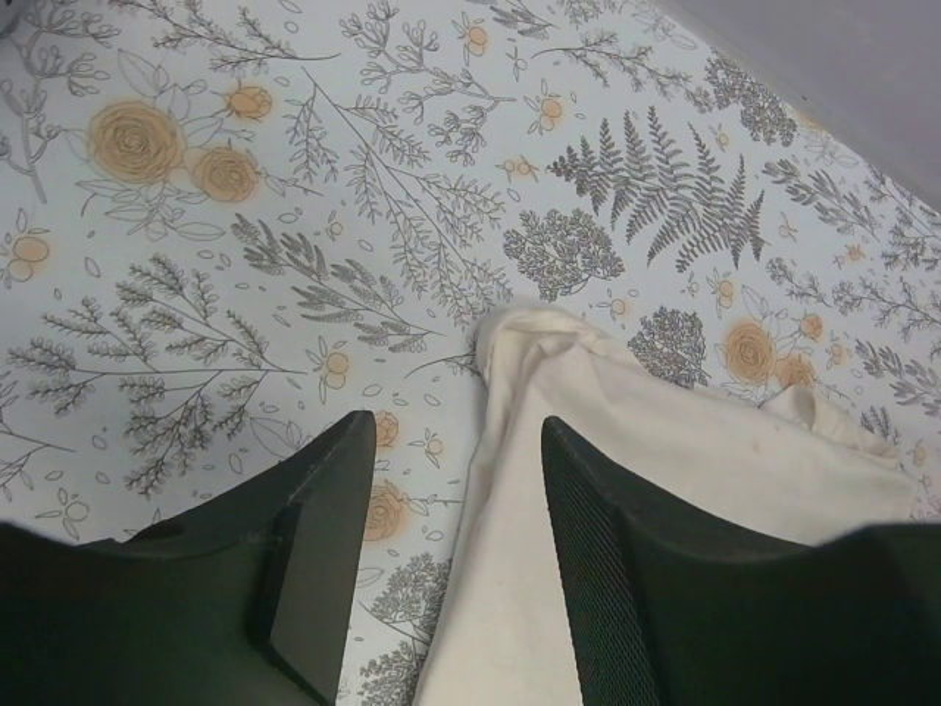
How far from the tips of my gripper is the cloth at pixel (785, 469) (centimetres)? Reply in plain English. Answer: Around 31 centimetres, I'd say.
